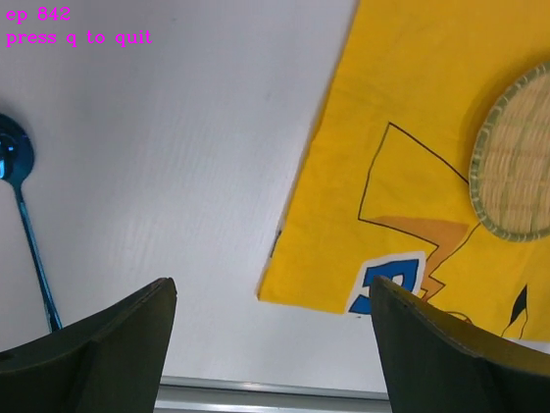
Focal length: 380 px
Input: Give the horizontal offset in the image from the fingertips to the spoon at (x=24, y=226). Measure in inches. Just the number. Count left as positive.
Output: +7.4
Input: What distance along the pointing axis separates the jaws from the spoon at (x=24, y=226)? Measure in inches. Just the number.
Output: 4.2
